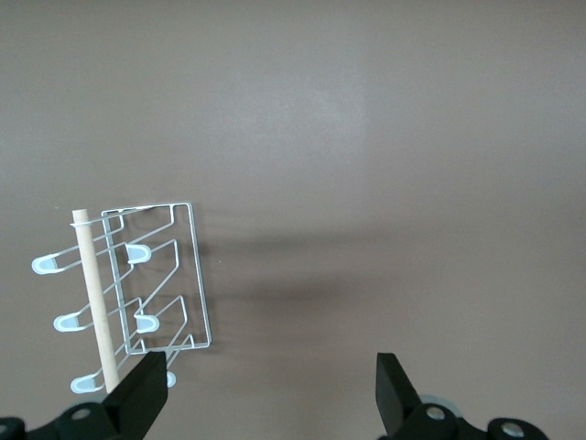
Measured against the claw, the white rack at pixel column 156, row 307 lies left.
The along-axis distance from the fingertips to the white rack works out to 37.8 cm.
The distance separating the wooden dowel from the fingertips is 29.6 cm.
